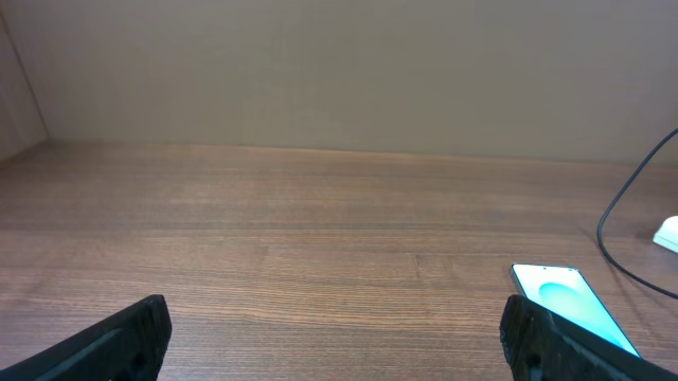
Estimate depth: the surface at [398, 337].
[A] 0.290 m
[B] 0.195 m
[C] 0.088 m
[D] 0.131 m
[A] 0.290 m
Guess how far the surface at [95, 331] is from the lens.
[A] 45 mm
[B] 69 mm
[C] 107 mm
[B] 69 mm
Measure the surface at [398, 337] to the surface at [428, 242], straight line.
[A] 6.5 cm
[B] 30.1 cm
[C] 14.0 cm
[C] 14.0 cm
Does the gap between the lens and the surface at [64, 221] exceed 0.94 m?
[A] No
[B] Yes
[A] No
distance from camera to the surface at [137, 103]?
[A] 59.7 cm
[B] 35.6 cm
[A] 59.7 cm
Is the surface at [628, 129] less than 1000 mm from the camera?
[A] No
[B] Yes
[B] Yes
